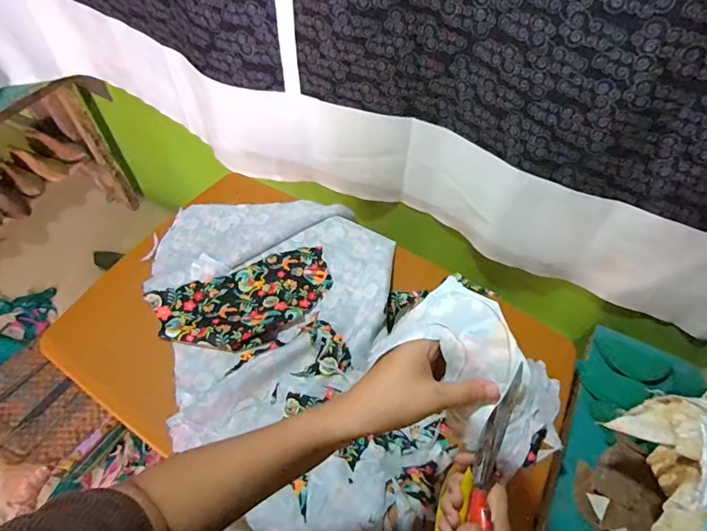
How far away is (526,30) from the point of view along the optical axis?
1.858 feet

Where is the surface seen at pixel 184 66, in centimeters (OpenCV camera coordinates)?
(-35.8, -42.1, 91.4)

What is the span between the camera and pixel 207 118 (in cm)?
94.8

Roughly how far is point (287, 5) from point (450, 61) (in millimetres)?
272

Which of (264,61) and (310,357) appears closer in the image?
(310,357)

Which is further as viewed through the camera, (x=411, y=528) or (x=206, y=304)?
(x=206, y=304)

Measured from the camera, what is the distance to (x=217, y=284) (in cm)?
72.7

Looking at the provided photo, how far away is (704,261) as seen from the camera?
70.4cm

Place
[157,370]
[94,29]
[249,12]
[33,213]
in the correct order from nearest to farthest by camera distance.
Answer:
1. [249,12]
2. [157,370]
3. [94,29]
4. [33,213]

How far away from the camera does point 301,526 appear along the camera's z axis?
545mm

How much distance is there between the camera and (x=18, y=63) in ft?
3.477

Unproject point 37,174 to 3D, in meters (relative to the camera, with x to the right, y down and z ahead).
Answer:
(-1.010, -0.289, 1.377)

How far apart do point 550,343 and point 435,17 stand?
20.96 inches

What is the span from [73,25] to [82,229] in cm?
72.9

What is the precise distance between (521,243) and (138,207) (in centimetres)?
142.7

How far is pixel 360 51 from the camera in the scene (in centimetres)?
69.1

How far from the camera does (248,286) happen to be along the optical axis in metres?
0.739

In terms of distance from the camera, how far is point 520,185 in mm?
789

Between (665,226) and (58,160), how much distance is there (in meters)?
1.735

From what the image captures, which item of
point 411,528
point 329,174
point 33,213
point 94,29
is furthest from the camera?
point 33,213

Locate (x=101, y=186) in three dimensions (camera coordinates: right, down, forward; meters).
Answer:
(-0.914, -0.285, 1.563)

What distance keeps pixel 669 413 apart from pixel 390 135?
0.625m
